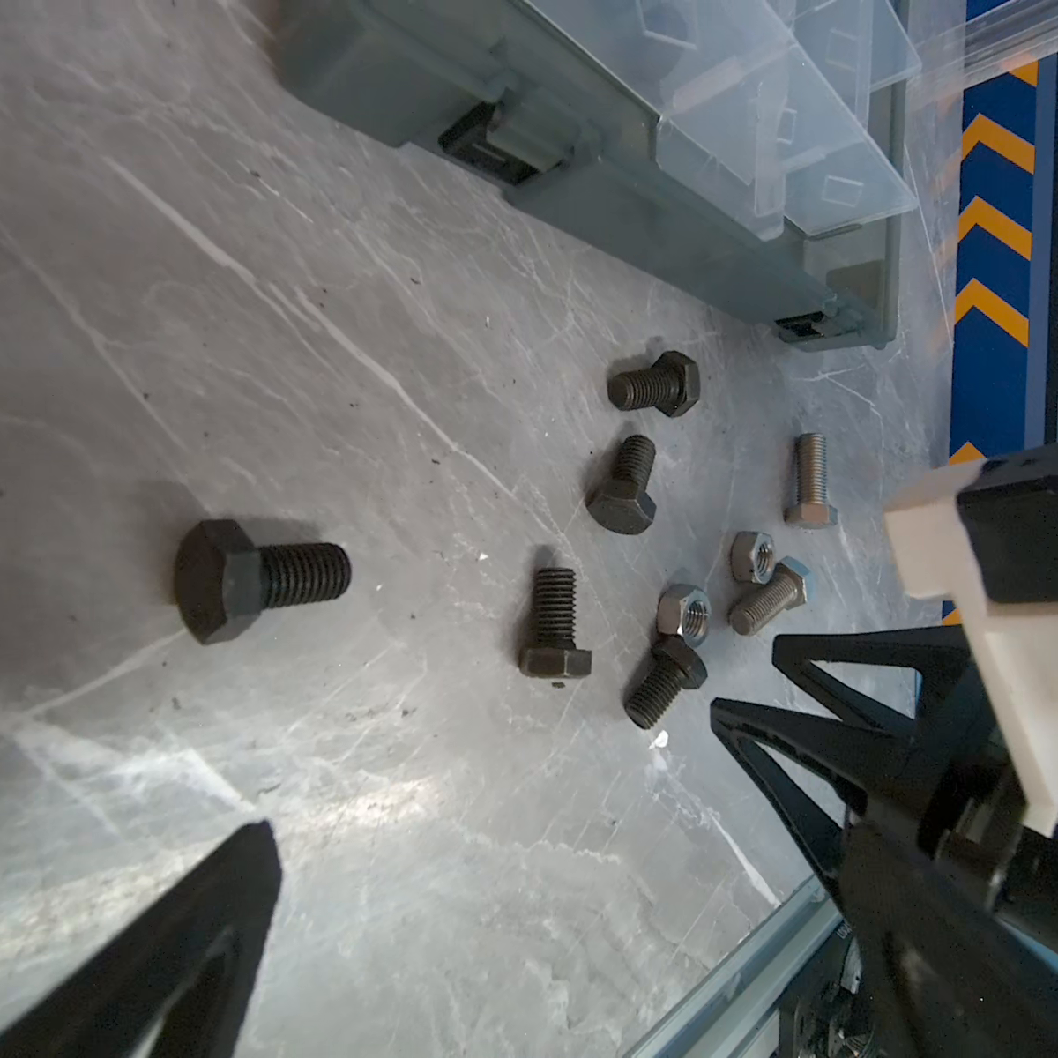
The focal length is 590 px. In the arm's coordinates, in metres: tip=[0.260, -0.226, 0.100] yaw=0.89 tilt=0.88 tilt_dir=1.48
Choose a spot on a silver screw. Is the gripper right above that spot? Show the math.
Silver screw: at (782, 592)
Spot straight below the gripper: (320, 720)
Gap right in the image ≈ 0.229 m
Gap up in the image ≈ 0.009 m
Image right, in the arm's axes = (cos(yaw), sin(yaw)) = (cos(0.89), sin(0.89)) = (0.629, 0.777)
Image up, in the arm's axes = (-sin(yaw), cos(yaw)) = (-0.777, 0.629)
Move = gap right × image right + gap up × image up = 0.229 × (0.629, 0.777) + 0.009 × (-0.777, 0.629) = (0.137, 0.184) m
New position = tip + move = (0.260, -0.226) + (0.137, 0.184) = (0.397, -0.042) m
Distance to move = √(0.137² + 0.184²) = 0.229 m
Lined up (within 0.02 m)? 0.229 ≥ 0.02, so no
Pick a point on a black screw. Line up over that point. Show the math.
Black screw: at (235, 578)
Spot straight below the gripper: (320, 720)
Gap right in the image ≈ -0.026 m
Gap up in the image ≈ 0.038 m
Image right, in the arm's axes = (cos(yaw), sin(yaw)) = (cos(0.89), sin(0.89)) = (0.629, 0.777)
Image up, in the arm's axes = (-sin(yaw), cos(yaw)) = (-0.777, 0.629)
Move = gap right × image right + gap up × image up = -0.026 × (0.629, 0.777) + 0.038 × (-0.777, 0.629) = (-0.046, 0.004) m
New position = tip + move = (0.260, -0.226) + (-0.046, 0.004) = (0.214, -0.222) m
Distance to move = √((-0.046)² + 0.004²) = 0.046 m
Lined up to begin with (within 0.02 m)? 0.046 ≥ 0.02, so no
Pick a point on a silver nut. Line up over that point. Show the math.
Silver nut: at (682, 607)
Spot straight below the gripper: (320, 720)
Gap right in the image ≈ 0.148 m
Gap up in the image ≈ 0.011 m
Image right, in the arm's axes = (cos(yaw), sin(yaw)) = (cos(0.89), sin(0.89)) = (0.629, 0.777)
Image up, in the arm's axes = (-sin(yaw), cos(yaw)) = (-0.777, 0.629)
Move = gap right × image right + gap up × image up = 0.148 × (0.629, 0.777) + 0.011 × (-0.777, 0.629) = (0.085, 0.122) m
New position = tip + move = (0.260, -0.226) + (0.085, 0.122) = (0.345, -0.104) m
Distance to move = √(0.085² + 0.122²) = 0.149 m
Lined up to begin with (within 0.02 m)? 0.149 ≥ 0.02, so no
